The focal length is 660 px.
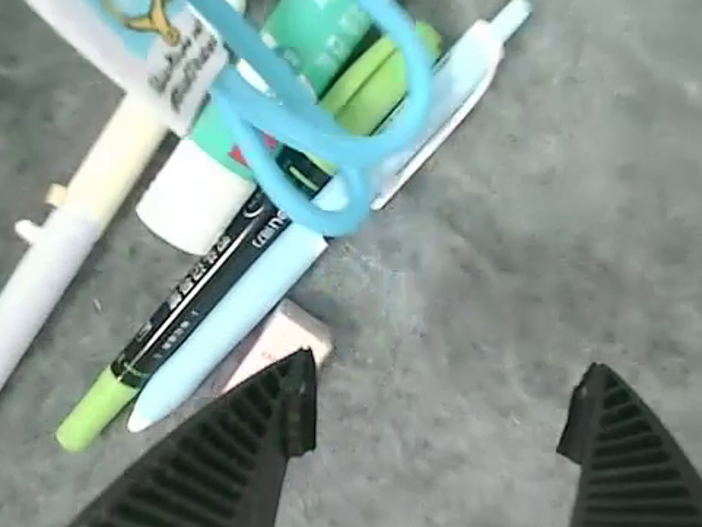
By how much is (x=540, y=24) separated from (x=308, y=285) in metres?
0.086

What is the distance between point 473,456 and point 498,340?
3.4 cm

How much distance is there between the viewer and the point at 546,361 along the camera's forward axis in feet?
0.576

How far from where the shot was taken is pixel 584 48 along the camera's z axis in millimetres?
159

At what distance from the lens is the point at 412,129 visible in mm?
137

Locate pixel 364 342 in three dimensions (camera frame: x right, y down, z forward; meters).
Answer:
(0.004, 0.021, 0.175)

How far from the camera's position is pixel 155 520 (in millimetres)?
87

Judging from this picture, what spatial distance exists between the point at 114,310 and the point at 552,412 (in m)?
0.120

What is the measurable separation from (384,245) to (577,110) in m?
0.058

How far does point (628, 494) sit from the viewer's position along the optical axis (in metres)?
0.091

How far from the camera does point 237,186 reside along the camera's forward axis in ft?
0.497

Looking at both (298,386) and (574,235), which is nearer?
(298,386)

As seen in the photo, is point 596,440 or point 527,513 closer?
point 596,440

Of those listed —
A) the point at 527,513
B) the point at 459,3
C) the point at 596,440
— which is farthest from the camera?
the point at 527,513

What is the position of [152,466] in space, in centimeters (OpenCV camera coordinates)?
(-2.8, 2.9, 9.6)

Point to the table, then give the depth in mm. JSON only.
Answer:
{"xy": [577, 168], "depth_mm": 165}

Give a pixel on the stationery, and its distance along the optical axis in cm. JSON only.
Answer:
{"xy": [205, 197], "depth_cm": 15.0}

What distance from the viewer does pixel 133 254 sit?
17.0 centimetres

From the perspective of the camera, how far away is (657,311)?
0.173m
